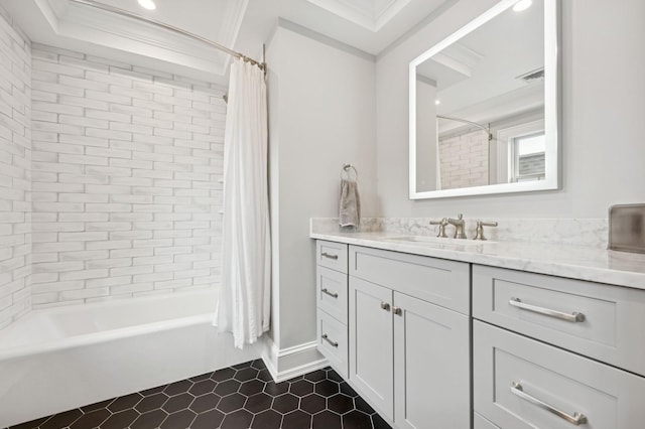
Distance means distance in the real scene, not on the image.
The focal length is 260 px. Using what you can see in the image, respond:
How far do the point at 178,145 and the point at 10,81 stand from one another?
3.48 ft

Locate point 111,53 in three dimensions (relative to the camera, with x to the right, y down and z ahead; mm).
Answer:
(-1746, -1330, 2143)

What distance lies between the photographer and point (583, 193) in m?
1.06

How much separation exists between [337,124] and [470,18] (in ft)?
3.16

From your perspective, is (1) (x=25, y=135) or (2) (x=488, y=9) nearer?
(2) (x=488, y=9)

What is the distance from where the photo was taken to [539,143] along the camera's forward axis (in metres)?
1.18

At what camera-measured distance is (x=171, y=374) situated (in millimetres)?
1662

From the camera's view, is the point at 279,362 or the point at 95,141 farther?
the point at 95,141

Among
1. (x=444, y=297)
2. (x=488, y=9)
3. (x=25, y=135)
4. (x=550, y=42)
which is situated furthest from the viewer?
(x=25, y=135)

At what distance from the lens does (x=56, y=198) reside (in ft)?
6.72

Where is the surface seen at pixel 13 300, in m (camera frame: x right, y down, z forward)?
(-2.10, 0.58, 1.76)

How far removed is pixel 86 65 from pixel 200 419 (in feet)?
9.02

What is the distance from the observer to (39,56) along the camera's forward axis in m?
1.98

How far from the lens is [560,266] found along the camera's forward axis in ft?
2.07

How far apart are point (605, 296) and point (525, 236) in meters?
0.73

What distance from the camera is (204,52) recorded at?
240 cm

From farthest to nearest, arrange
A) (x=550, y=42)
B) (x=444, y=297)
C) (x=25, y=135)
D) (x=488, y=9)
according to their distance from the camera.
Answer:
(x=25, y=135) > (x=488, y=9) > (x=550, y=42) > (x=444, y=297)

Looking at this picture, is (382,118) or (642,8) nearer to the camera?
(642,8)

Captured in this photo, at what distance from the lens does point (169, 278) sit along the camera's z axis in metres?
2.44

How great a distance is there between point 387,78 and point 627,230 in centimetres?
167

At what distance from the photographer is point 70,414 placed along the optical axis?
1.41m

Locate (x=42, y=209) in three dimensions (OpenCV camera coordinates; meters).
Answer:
(-2.16, -0.04, 2.00)

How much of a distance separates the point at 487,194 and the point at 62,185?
303 centimetres
